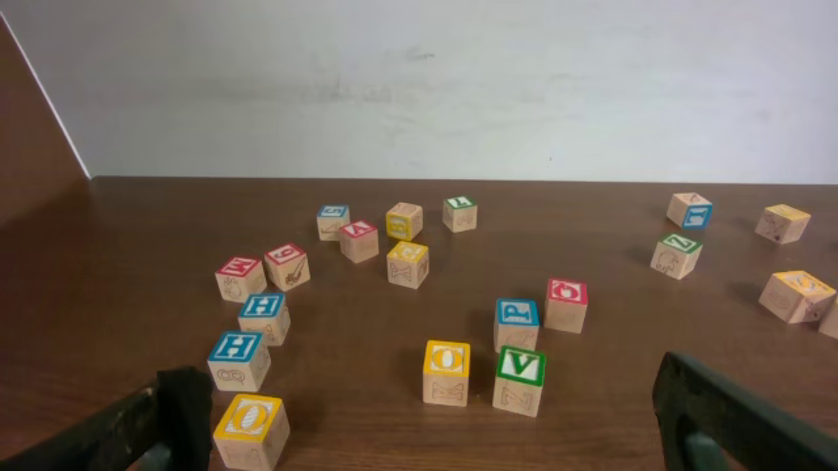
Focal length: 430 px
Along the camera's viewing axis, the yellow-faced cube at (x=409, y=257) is 39.6 cm out.
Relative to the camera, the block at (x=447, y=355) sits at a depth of 29.1 cm.
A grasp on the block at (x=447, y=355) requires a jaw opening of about 2.9 cm.
